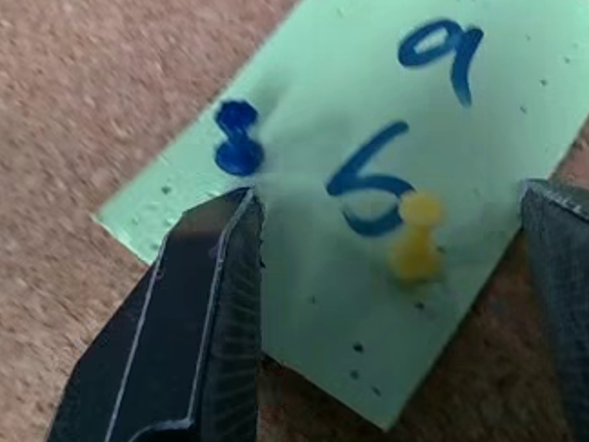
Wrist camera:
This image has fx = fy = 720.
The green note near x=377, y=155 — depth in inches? About 4.3 inches
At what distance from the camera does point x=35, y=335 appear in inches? About 4.0 inches
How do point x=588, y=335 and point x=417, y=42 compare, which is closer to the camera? Point x=588, y=335
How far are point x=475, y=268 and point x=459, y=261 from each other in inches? About 0.1 inches
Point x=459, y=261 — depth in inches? About 4.0 inches
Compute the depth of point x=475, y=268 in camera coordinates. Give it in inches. About 4.0 inches
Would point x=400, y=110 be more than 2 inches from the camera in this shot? Yes
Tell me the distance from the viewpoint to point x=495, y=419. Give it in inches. About 3.7 inches
